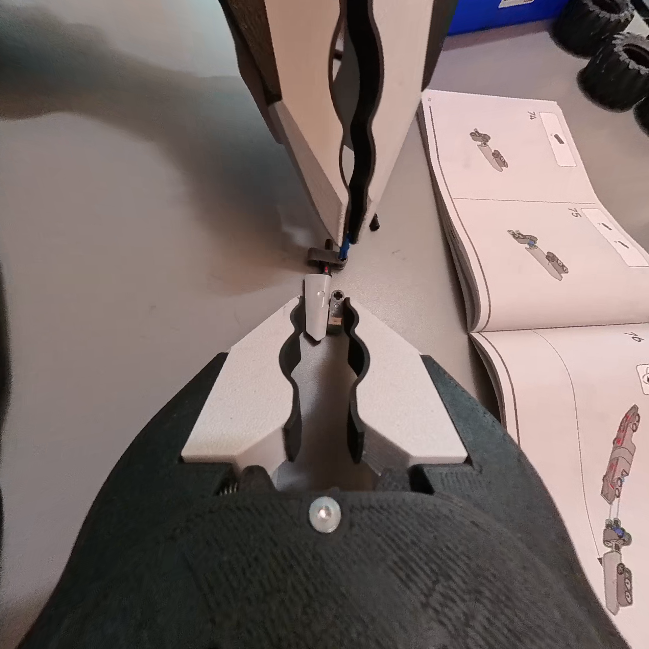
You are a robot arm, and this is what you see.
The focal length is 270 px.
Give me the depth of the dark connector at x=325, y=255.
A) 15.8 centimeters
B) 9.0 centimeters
A
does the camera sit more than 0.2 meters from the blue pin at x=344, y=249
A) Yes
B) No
B
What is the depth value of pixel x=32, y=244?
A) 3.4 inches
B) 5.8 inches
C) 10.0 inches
B
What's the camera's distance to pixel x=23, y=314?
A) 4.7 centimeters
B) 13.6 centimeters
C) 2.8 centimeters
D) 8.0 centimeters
B
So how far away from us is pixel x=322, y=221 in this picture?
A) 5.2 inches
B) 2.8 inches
A
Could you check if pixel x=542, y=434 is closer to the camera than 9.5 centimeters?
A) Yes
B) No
B
